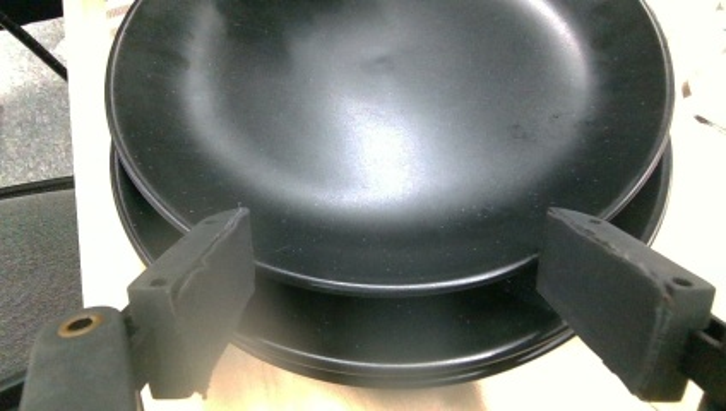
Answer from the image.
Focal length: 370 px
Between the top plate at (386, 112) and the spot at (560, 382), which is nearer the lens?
spot at (560, 382)

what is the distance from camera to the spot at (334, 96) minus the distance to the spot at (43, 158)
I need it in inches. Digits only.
-34.5

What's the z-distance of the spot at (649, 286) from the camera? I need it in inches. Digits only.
2.4

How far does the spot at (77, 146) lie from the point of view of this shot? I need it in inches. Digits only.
7.4

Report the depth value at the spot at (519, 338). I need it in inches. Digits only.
4.1

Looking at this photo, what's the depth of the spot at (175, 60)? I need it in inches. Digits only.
6.4

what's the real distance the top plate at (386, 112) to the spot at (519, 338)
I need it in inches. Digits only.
4.0

